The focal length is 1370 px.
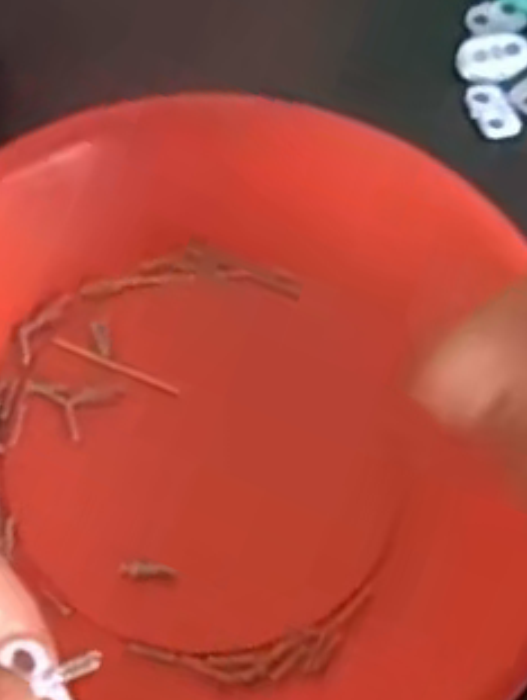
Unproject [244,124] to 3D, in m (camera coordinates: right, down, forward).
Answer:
(-0.006, -0.064, 0.398)

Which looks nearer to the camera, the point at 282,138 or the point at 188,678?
the point at 188,678

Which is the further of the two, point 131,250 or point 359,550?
point 131,250

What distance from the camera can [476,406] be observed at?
0.243m

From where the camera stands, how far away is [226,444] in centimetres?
37.3

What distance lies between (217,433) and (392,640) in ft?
0.243

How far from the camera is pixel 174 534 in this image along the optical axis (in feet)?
1.186

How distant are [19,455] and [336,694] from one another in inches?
4.18

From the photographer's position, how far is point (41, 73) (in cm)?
56.9

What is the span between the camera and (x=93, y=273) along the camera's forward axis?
1.296 ft

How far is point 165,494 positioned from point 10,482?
4.2cm

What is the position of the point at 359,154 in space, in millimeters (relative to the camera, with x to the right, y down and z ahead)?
(27, -56, 397)

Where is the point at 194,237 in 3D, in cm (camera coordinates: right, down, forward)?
(-2.0, -3.3, 40.3)

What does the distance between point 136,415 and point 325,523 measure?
0.059 meters

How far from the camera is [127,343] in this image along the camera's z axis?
1.249 ft

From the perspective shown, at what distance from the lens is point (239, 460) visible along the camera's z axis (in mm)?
372

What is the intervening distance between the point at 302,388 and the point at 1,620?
0.155 m

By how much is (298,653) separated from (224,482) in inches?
2.03

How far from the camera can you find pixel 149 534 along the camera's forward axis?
360 mm

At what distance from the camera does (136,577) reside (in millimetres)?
353

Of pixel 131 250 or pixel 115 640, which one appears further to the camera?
pixel 131 250
